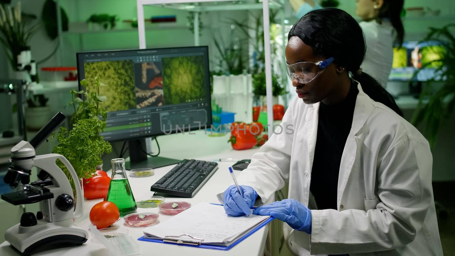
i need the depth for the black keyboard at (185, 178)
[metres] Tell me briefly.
The black keyboard at (185, 178) sits about 1.78m away.
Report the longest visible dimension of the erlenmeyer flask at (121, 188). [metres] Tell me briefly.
around 0.14m
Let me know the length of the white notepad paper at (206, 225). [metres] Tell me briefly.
Roughly 0.29m at its longest.
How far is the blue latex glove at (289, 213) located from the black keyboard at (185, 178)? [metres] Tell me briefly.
That's roughly 0.40m.
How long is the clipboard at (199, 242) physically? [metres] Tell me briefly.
It's 0.30m long.
